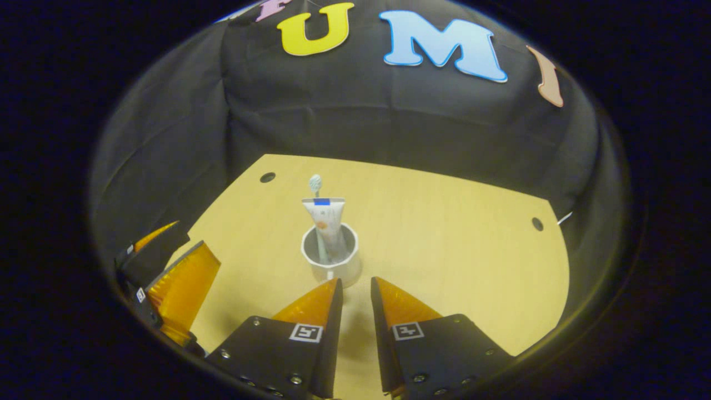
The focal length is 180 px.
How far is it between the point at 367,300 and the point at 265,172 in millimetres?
501

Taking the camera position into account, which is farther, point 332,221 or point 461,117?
point 461,117

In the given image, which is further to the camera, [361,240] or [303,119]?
[303,119]

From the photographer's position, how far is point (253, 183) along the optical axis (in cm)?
47.8

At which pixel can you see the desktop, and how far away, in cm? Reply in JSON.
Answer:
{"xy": [455, 250], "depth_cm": 30.2}

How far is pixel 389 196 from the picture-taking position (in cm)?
41.6

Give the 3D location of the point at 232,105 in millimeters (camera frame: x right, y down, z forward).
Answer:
(-623, -569, 582)

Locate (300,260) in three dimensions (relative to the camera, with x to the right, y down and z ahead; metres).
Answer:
(-0.103, 0.116, 0.304)

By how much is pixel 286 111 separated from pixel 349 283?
0.70 m

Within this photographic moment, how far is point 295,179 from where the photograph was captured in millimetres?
478

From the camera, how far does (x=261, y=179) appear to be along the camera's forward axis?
0.48m

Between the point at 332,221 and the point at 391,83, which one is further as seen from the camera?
the point at 391,83

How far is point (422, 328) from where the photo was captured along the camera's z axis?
0.06 m

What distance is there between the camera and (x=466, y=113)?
368 mm

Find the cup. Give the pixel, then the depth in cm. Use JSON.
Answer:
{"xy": [330, 256], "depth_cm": 24.2}

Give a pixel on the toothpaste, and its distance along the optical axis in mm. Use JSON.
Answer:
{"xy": [328, 225], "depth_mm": 200}

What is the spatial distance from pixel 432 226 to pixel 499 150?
381 millimetres

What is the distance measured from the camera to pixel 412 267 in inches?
11.30

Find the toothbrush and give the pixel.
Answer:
(315, 186)

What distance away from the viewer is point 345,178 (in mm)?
470

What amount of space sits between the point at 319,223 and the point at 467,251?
0.29m
